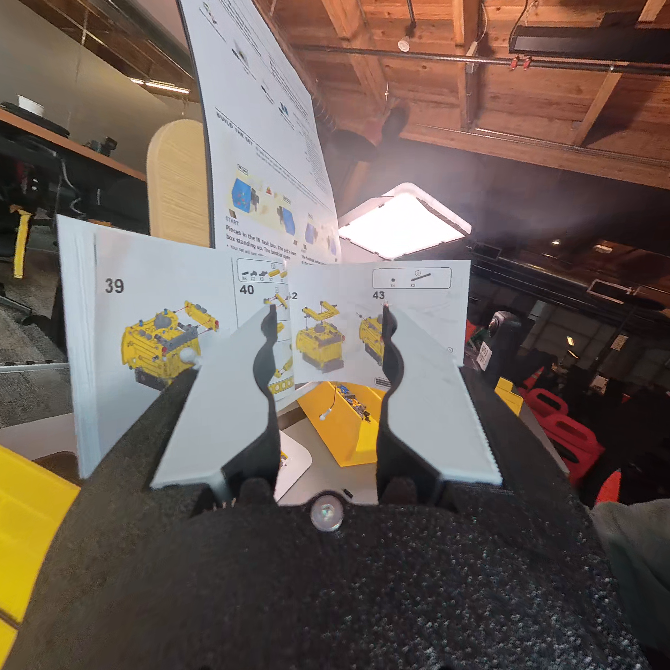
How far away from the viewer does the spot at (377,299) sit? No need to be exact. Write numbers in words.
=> Twenty-six centimetres
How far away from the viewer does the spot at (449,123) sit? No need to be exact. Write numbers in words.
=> Three hundred seventy-two centimetres
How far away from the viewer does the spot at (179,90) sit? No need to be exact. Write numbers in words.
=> Three hundred sixty-five centimetres
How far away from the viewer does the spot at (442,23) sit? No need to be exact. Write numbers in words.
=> Two hundred sixty-nine centimetres
